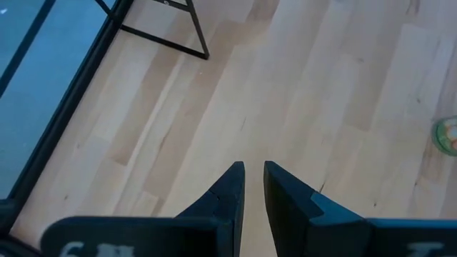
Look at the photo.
**Question:** Am I to the right of the green-and-yellow can at (x=445, y=126), meaning I should slide left?
**Answer:** No

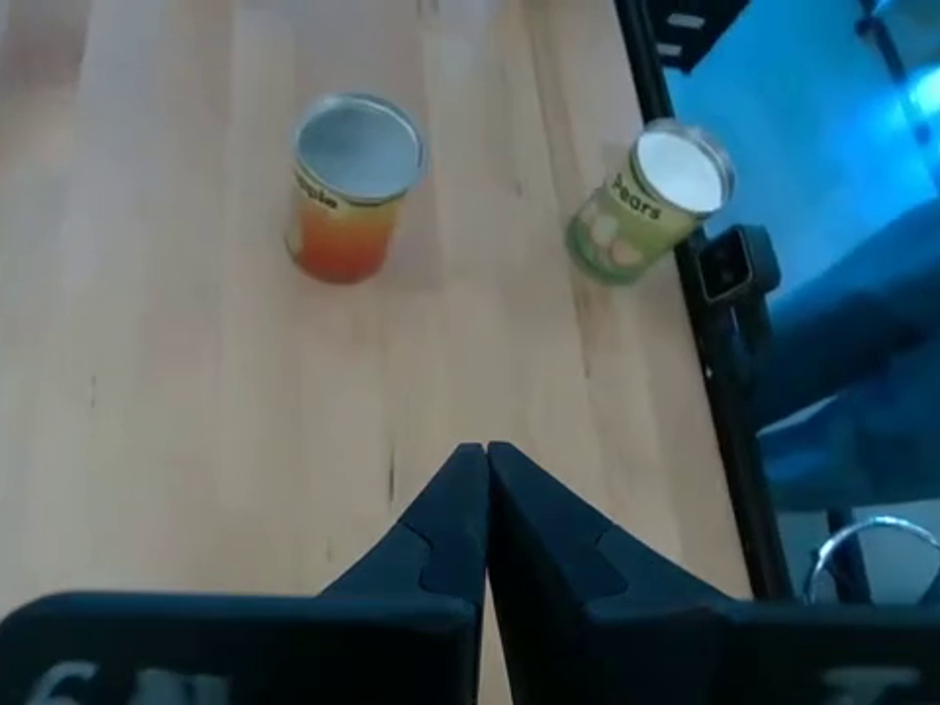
**Question:** Am I to the right of the green can at (x=670, y=187), meaning I should slide left?
**Answer:** No

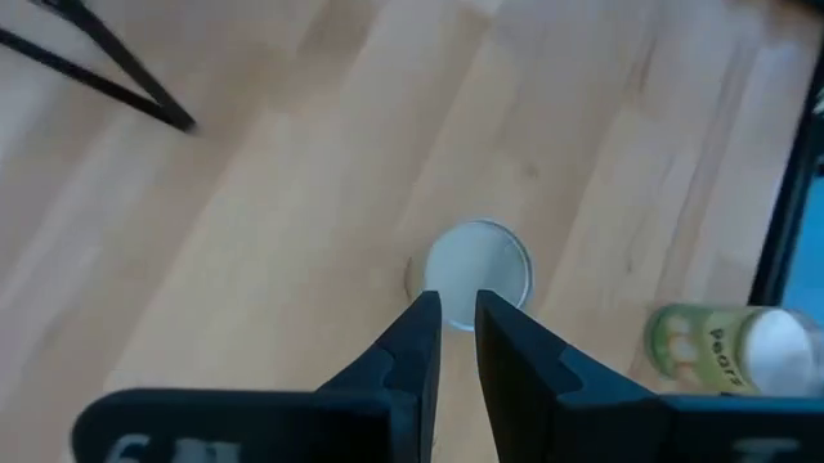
**Question:** Am I to the right of the can at (x=477, y=259), meaning I should slide left?
**Answer:** No

